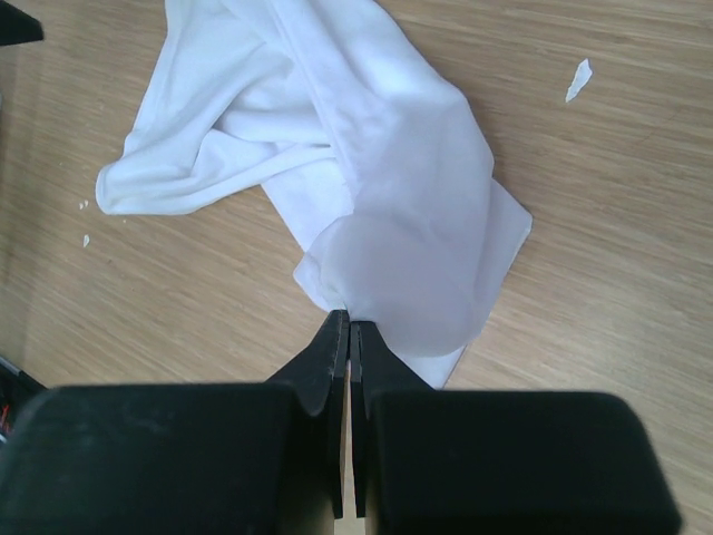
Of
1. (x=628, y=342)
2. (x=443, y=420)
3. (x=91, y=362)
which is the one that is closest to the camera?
(x=443, y=420)

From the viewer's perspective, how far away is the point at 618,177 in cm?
29.8

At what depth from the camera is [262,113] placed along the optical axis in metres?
0.384

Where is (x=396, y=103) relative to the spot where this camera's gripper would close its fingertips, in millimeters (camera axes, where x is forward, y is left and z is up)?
(163, -30, 136)

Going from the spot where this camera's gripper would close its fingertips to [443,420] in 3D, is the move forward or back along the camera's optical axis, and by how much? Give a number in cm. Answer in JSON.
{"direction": "back", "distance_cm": 11.6}

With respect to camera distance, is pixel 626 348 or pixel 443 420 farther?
pixel 626 348

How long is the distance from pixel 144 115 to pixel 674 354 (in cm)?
52.3

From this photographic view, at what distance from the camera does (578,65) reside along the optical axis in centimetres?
30.1

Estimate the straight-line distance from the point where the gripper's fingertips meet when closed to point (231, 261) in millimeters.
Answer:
313

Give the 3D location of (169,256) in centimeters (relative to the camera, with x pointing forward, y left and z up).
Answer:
(46.7, 20.2, 1.1)

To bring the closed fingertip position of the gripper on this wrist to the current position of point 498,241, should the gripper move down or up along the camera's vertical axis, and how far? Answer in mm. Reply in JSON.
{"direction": "up", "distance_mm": 37}

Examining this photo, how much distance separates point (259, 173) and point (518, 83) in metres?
0.225

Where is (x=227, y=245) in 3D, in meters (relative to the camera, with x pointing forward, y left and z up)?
(0.435, 0.130, 0.021)

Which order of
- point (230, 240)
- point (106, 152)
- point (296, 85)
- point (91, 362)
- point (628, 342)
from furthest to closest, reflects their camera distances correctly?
1. point (91, 362)
2. point (106, 152)
3. point (230, 240)
4. point (296, 85)
5. point (628, 342)

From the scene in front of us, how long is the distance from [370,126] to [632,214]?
0.628 feet

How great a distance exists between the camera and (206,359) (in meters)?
0.462

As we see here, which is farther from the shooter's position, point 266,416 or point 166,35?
point 166,35

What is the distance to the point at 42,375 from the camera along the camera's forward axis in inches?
22.78

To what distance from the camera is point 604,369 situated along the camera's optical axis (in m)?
0.314

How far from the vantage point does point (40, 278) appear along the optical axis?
0.559 meters

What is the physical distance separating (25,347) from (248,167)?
450mm

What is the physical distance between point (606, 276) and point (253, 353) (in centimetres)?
32.0

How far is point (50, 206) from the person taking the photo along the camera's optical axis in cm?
53.6

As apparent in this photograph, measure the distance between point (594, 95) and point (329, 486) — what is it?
0.324 meters

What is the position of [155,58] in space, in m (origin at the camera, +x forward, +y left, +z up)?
(0.448, 0.210, 0.216)

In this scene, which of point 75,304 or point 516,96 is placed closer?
point 516,96

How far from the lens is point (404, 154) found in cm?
28.2
